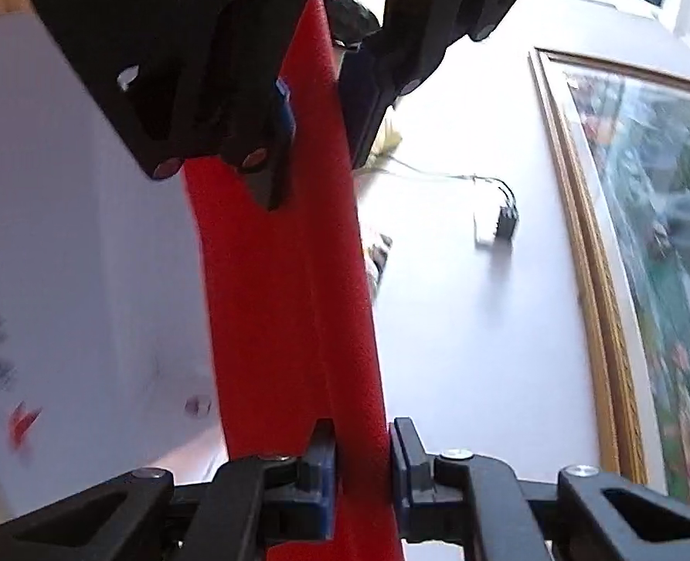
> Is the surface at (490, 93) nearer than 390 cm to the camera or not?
yes
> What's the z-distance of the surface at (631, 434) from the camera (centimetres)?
It's about 83.2 cm away.
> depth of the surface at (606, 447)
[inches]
Depth: 33.2 in.
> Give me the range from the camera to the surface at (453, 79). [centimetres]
Somewhere near 183.3 cm.
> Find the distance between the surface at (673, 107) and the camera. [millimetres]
Estimated at 1817 mm.
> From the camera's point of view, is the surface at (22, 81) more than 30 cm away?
no
